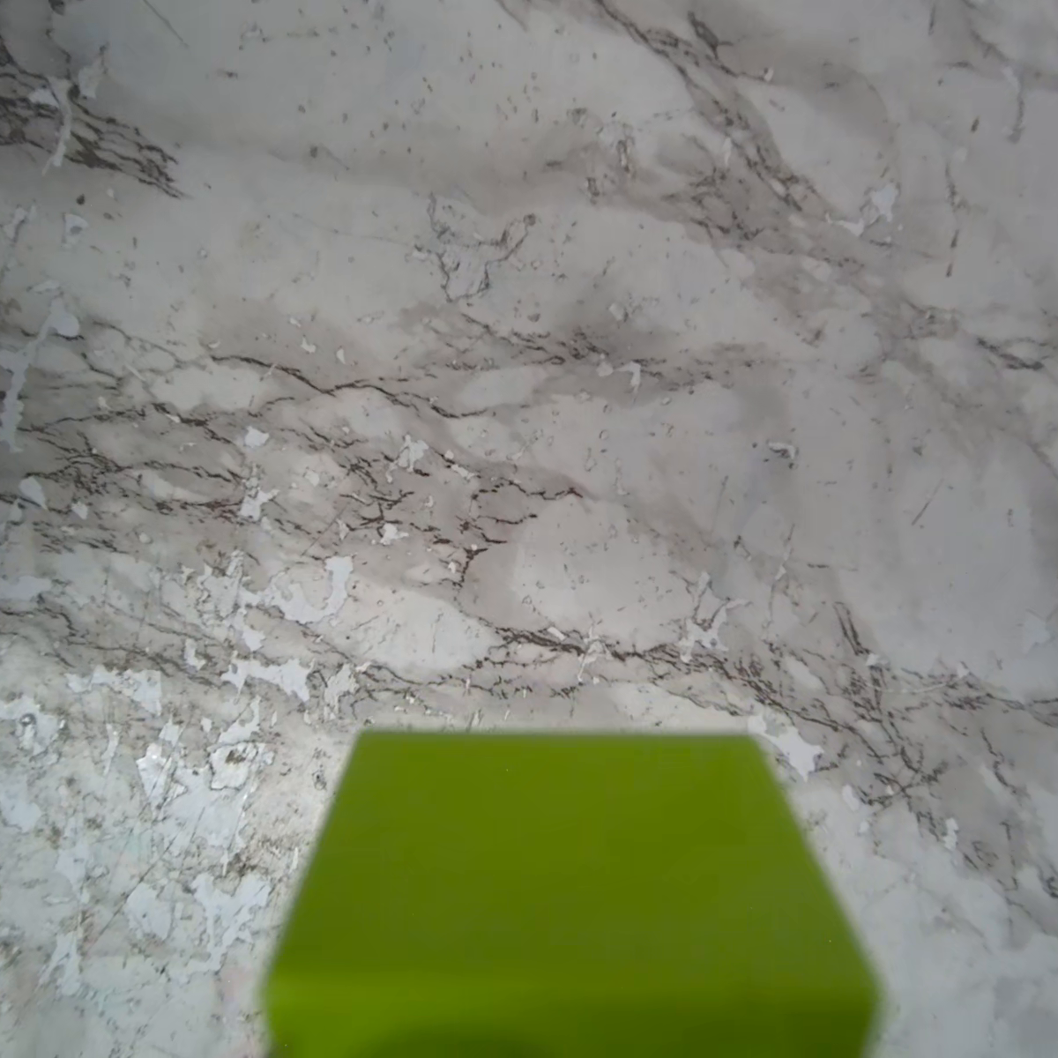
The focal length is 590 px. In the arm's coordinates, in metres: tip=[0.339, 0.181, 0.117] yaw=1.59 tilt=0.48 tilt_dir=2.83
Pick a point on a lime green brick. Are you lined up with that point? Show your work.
Lime green brick: pixel (671, 897)
Spot straight below the gripper: (475, 683)
Offset right in the picture ~ 0.003 m
Offset up in the picture ~ 0.023 m, ignoring height (the point only appears below the landing spot because of the viewpoint)
Picture right, in the arm's axes = (cos(yaw), sin(yaw)) = (cos(1.59), sin(1.59)) = (-0.019, 1.000)
Picture up, in the arm's axes = (-sin(yaw), cos(yaw)) = (-1.000, -0.019)
Move = offset right * picture right + offset up * picture up = 0.003 * (-0.019, 1.000) + 0.023 * (-1.000, -0.019) = (-0.023, 0.003) m
New position = tip + move = (0.339, 0.181) + (-0.023, 0.003) = (0.316, 0.184) m
Length of the move = sqrt((-0.023)**2 + 0.003**2) = 0.023 m
Lined up (within 0.02 m)? 0.023 >= 0.02, so no
